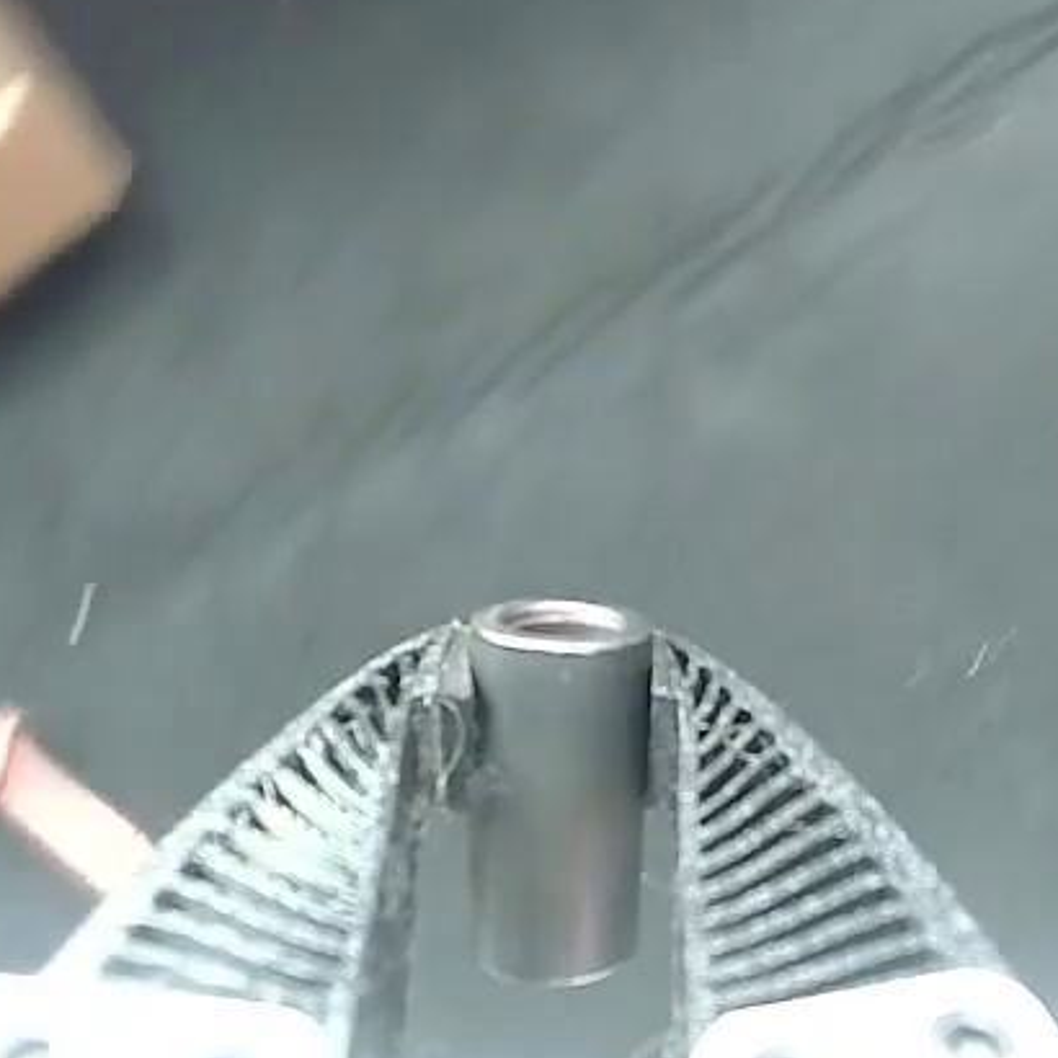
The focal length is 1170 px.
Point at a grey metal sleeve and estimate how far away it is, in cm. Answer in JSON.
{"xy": [558, 814], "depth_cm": 12.2}
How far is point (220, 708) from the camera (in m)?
0.27
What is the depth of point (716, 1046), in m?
0.08
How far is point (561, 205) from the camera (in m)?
0.29
